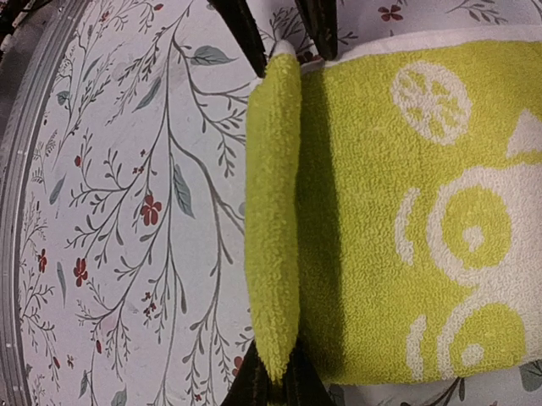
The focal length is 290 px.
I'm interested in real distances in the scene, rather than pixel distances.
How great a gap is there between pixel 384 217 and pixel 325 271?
0.025 m

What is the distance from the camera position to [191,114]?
0.138m

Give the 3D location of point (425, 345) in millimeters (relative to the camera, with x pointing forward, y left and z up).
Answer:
(71, -46, -43)

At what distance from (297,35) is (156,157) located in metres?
0.095

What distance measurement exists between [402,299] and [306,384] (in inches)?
1.50

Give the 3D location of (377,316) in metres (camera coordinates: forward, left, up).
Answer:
(0.079, -0.032, -0.035)

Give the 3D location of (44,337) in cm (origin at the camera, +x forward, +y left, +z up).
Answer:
(16.0, 17.9, -10.7)

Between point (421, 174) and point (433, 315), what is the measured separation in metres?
0.044

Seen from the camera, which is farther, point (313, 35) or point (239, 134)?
point (239, 134)

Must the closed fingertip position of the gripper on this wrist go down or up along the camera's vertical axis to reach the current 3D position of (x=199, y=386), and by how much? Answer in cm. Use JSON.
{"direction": "down", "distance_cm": 3.1}

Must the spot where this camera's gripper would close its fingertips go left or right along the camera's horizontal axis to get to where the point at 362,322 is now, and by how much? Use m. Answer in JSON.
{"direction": "right", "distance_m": 0.026}

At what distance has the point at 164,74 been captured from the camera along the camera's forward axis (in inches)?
6.06

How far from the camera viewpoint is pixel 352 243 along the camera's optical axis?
8.8 cm

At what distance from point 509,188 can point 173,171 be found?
0.140 m

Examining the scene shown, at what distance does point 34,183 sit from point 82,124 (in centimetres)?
8.5

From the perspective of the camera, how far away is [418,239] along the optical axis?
3.14 inches

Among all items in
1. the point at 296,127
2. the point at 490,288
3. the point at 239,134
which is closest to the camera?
the point at 490,288

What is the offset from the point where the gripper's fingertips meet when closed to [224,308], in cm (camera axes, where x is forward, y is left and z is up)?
(1.9, 2.1, 0.8)

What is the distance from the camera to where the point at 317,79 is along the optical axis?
10.3 cm

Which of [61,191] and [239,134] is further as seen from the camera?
[61,191]

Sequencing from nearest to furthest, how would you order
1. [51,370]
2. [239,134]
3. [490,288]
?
1. [490,288]
2. [239,134]
3. [51,370]

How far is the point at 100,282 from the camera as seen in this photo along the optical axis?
142mm

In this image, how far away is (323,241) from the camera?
0.091m

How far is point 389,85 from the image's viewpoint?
9.1cm

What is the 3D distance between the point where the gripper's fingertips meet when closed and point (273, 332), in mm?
27

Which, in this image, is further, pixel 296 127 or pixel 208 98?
pixel 208 98

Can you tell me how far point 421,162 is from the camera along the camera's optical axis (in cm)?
8.4
